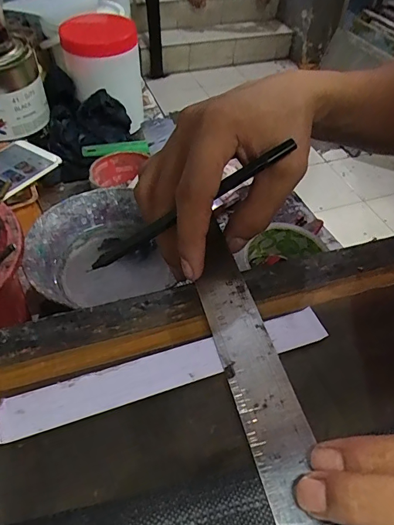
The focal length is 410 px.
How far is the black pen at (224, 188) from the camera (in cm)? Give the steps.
Opposite edges: (91, 267), (295, 144)
Physical span parallel to the image plane ~ 13.9 cm
Span in the image = sqrt((295 - 91)**2 + (267 - 144)**2) = 238 px
Distance from the camera = focal length * physical span / span in the image = 410 * 13.9 / 238 = 23.9 cm
